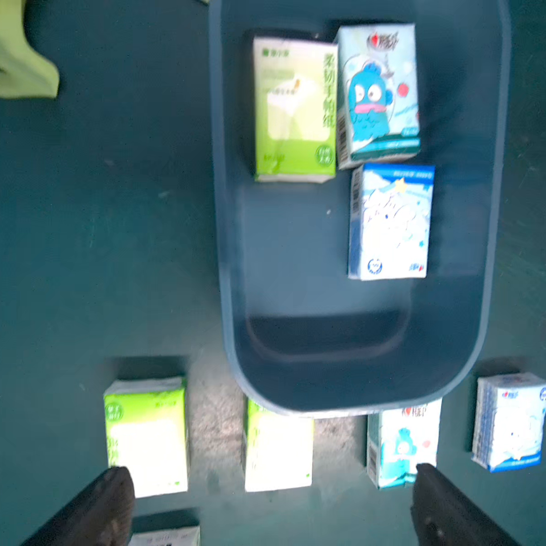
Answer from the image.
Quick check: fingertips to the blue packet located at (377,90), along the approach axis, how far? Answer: 6.3 inches
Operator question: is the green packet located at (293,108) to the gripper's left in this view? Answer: No
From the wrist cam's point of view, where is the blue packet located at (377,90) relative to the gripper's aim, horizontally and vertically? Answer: 2.6 inches to the right and 4.2 inches up
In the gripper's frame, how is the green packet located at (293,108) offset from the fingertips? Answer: 0.5 inches to the right, 3.8 inches up and 5.8 inches forward
